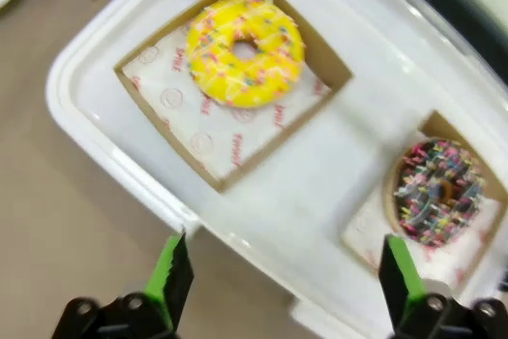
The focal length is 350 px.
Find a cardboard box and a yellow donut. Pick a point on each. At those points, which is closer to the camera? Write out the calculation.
Cardboard box: at (323, 61), depth ≈ 28.2 cm
Yellow donut: at (253, 81), depth ≈ 25.4 cm
Comparison: 25.4 < 28.2
Closer to the camera: yellow donut
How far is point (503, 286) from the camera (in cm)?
27.7
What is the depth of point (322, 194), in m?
0.285
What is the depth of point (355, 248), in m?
0.274
